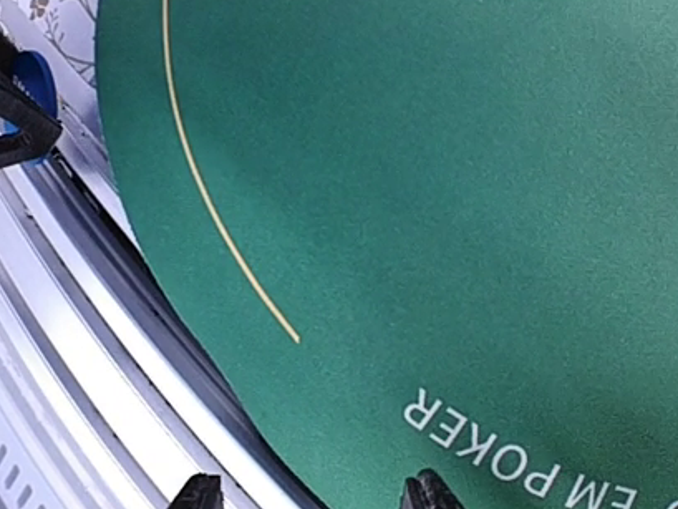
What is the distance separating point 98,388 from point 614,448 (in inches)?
6.86

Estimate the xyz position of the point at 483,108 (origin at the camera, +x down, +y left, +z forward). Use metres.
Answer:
(-0.040, -0.040, 0.150)

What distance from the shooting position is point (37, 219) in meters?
0.212

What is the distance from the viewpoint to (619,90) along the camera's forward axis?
0.136 meters

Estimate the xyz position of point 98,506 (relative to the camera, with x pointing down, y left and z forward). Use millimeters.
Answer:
(101, 92, 193)

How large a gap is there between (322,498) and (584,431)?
0.263 ft

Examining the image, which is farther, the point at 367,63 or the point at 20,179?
the point at 20,179

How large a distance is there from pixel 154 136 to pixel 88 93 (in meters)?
0.050

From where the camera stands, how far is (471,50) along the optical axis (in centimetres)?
15.1

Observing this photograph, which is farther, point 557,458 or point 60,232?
point 60,232

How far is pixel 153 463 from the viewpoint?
0.186 metres

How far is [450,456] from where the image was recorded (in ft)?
0.489

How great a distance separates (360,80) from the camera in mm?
162

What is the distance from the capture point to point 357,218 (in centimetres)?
16.1

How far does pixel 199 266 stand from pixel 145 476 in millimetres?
82

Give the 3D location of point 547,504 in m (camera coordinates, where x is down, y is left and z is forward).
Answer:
(0.069, -0.058, 0.139)

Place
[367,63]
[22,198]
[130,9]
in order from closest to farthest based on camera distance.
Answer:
[367,63], [130,9], [22,198]

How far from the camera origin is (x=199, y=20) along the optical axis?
0.602 ft

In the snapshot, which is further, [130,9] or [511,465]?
[130,9]

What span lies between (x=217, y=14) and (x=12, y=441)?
199 mm

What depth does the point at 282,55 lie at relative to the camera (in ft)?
0.563

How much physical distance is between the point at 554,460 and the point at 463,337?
1.69 inches

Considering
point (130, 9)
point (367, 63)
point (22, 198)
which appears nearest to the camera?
point (367, 63)
